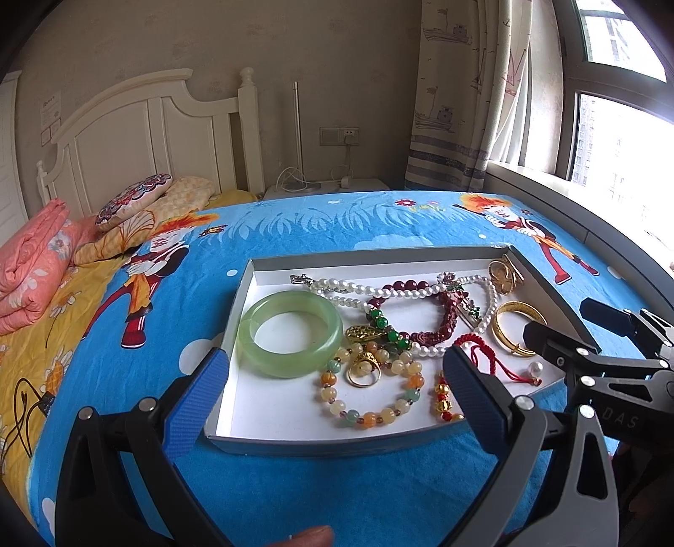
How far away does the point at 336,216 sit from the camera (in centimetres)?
39.5

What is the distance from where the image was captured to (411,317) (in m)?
0.211

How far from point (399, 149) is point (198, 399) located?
4.117 ft

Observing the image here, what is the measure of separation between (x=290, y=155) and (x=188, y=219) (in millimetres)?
754

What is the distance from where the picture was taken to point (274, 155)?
1.032 meters

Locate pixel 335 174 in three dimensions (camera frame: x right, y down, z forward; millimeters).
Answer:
(-3, -467, 1124)

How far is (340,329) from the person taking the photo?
18.3cm

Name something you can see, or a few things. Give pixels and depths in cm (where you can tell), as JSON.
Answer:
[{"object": "pearl necklace", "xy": [358, 290]}, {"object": "green jade bangle", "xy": [291, 333]}, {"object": "dark red bead bracelet", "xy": [438, 320]}, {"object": "mixed-colour bead bracelet", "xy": [371, 404]}, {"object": "shallow white box", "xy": [270, 404], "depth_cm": 15.0}, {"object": "gold ring", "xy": [363, 373]}]

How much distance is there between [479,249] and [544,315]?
0.102 meters

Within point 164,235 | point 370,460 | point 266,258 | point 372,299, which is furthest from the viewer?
point 164,235

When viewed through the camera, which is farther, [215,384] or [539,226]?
[539,226]

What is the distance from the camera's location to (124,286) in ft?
0.849

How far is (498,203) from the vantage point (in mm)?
475

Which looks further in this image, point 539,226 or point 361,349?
point 539,226

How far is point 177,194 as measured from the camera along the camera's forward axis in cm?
81.9

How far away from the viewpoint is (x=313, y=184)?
1.045m

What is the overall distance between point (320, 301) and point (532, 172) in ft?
2.717

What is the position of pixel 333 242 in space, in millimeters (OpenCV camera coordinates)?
(-4, -44, 325)
